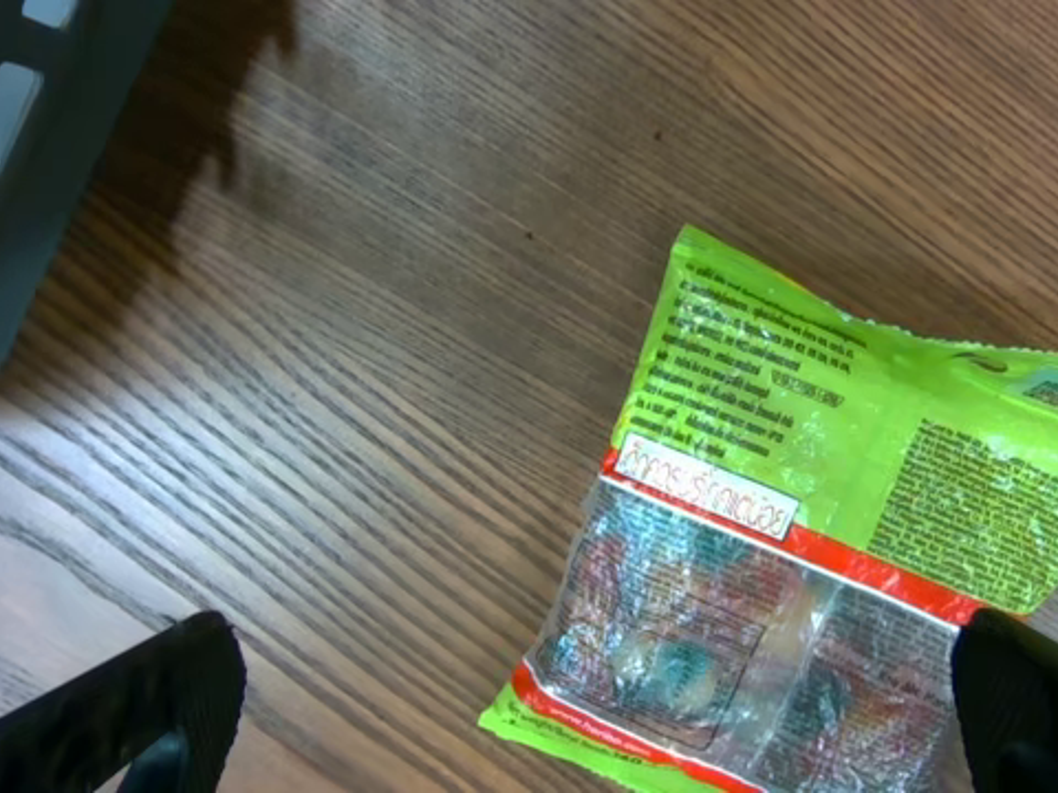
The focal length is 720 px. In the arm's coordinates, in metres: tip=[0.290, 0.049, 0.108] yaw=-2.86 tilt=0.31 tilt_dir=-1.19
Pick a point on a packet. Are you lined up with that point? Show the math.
Packet: pixel (860, 472)
Spot straight below the gripper: (611, 465)
Gap right in the image ≈ 0.066 m
Gap up in the image ≈ 0.002 m
Image right, in the arm's axes = (cos(yaw), sin(yaw)) = (cos(-2.86), sin(-2.86)) = (-0.961, -0.278)
Image up, in the arm's axes = (-sin(yaw), cos(yaw)) = (0.278, -0.961)
Move = gap right * image right + gap up * image up = 0.066 * (-0.961, -0.278) + 0.002 * (0.278, -0.961) = (-0.063, -0.020) m
Target = tip + move = (0.290, 0.049) + (-0.063, -0.020) = (0.227, 0.029) m
Length of the move = sqrt((-0.063)^2 + (-0.020)^2) = 0.066 m
Lined up (within 0.02 m)? 0.066 >= 0.02, so no
